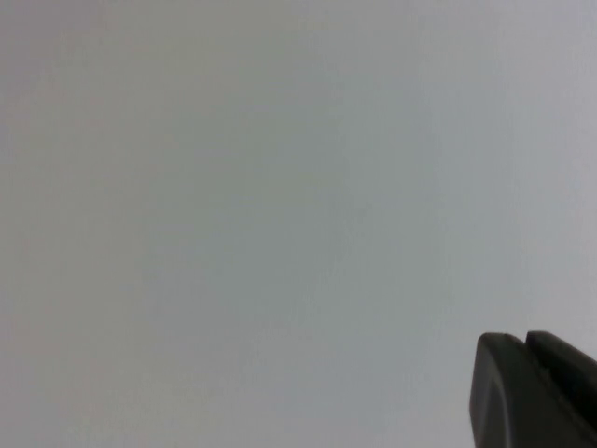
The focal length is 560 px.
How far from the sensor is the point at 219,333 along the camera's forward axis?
1.719 ft

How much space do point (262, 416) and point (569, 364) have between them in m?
0.458

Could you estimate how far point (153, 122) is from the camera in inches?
20.42

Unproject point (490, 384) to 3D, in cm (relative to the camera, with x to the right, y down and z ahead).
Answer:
(3.5, 2.7, 10.2)

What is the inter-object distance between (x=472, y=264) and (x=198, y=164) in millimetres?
266

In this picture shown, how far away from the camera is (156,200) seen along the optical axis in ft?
1.714

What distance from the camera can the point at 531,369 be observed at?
0.307 feet

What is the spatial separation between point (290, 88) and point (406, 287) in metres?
0.210

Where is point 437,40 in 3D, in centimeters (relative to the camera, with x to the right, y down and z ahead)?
(12.7, -17.0, 50.5)

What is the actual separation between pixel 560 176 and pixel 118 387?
1.463 feet

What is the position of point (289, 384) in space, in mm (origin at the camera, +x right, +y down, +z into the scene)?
(-5, 141, 521)

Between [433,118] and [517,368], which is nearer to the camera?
[517,368]

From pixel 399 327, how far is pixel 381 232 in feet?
0.289

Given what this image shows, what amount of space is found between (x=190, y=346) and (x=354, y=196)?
0.675ft

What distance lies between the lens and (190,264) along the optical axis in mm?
523

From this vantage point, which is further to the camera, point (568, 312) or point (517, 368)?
point (568, 312)

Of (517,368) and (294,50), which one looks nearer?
(517,368)

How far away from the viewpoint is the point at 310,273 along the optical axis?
0.519 m

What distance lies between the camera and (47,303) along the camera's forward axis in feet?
1.738

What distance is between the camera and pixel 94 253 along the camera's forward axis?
52.7 cm

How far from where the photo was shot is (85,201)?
525 millimetres
